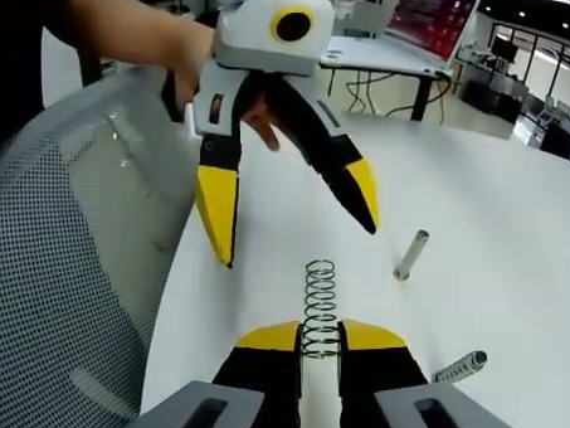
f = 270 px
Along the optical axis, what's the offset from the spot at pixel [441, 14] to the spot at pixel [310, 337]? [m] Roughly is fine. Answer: About -0.25 meters
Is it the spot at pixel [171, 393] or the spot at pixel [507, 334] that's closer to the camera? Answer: The spot at pixel [171, 393]
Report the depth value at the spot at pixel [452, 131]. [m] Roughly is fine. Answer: About 0.56 meters
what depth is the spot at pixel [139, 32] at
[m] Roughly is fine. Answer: About 0.20 meters
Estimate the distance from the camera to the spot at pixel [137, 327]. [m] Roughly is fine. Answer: About 0.20 meters
